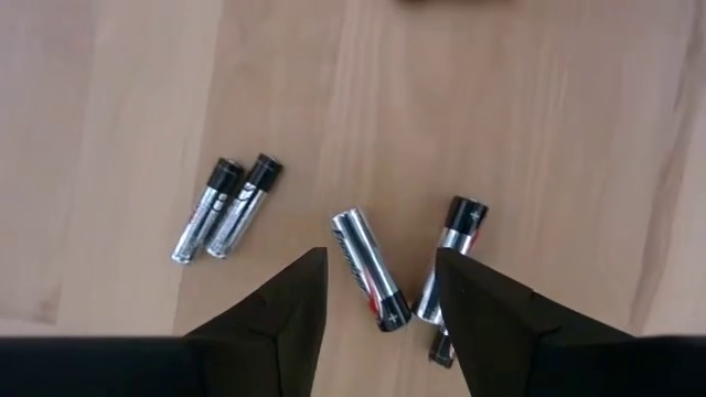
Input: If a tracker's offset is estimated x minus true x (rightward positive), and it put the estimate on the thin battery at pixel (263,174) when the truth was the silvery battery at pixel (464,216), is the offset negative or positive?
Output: negative
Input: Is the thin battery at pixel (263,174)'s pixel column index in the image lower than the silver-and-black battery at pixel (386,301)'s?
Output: yes
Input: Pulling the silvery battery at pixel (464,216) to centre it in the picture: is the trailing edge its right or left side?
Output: right
